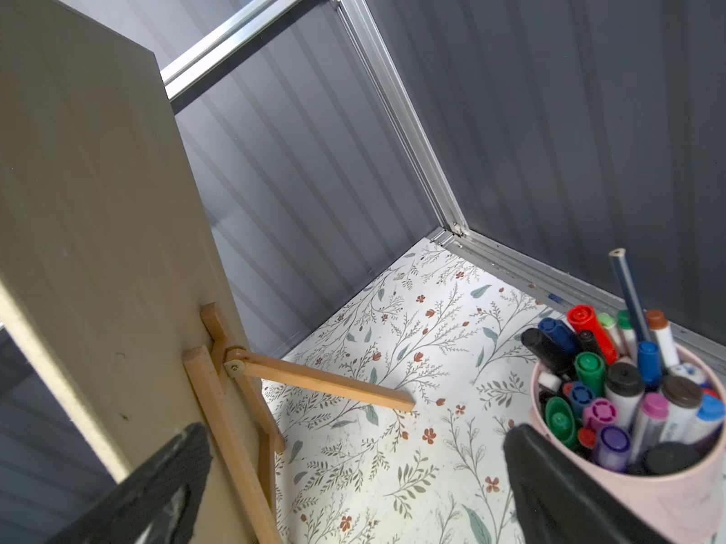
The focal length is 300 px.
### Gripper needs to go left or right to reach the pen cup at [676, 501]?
Confirmed: right.

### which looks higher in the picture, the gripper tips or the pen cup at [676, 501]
In the picture, the gripper tips appear higher than the pen cup at [676, 501].

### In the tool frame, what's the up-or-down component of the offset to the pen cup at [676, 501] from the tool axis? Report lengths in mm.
Roughly 87 millimeters down.

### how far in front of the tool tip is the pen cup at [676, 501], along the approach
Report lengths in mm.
31 millimeters more.

